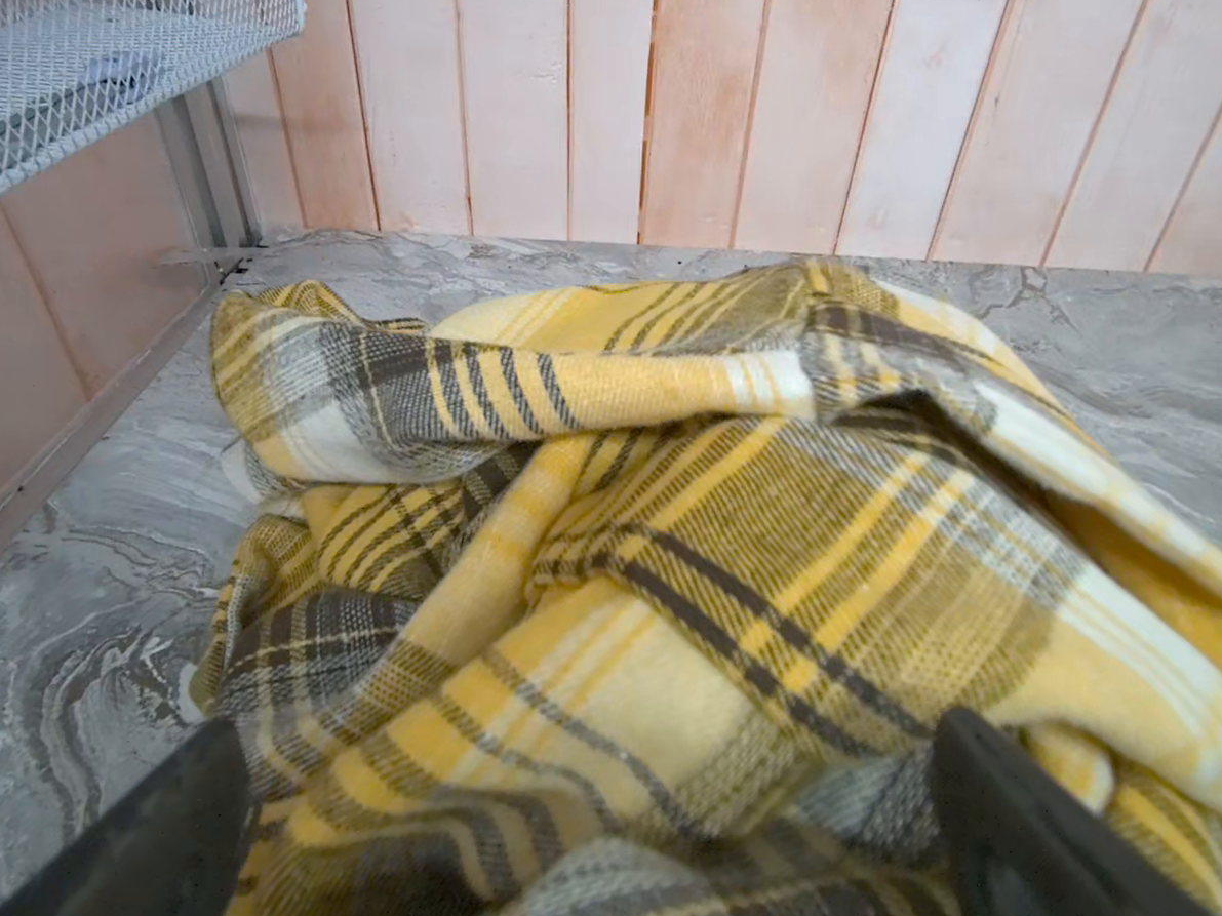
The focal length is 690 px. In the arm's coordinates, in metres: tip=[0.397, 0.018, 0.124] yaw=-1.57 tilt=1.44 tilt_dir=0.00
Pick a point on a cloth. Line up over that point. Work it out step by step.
Cloth: pixel (658, 536)
Spot straight below the gripper: (581, 837)
Offset right in the image ≈ 0.015 m
Offset up in the image ≈ 0.039 m
Image right, in the arm's axes = (cos(yaw), sin(yaw)) = (cos(-1.57), sin(-1.57)) = (0.001, -1.000)
Image up, in the arm's axes = (-sin(yaw), cos(yaw)) = (1.000, 0.001)
Move = offset right * image right + offset up * image up = 0.015 * (0.001, -1.000) + 0.039 * (1.000, 0.001) = (0.039, -0.015) m
Goal = tip + move = (0.397, 0.018) + (0.039, -0.015) = (0.436, 0.003) m
Distance to move = sqrt(0.039^2 + (-0.015)^2) = 0.042 m
Lined up before the move (within 0.02 m)? 0.042 >= 0.02, so no
